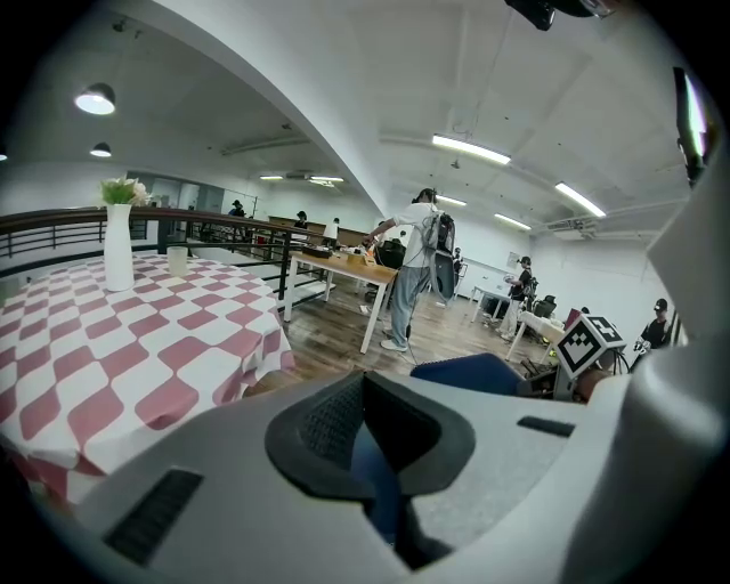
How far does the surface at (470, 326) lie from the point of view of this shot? Depth: 318.6 cm.
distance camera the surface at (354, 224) 564.2 cm from the camera.
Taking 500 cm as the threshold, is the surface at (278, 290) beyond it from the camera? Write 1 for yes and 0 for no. 0
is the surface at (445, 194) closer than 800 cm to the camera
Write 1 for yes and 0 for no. 1
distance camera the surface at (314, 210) Its depth is about 566.0 cm.
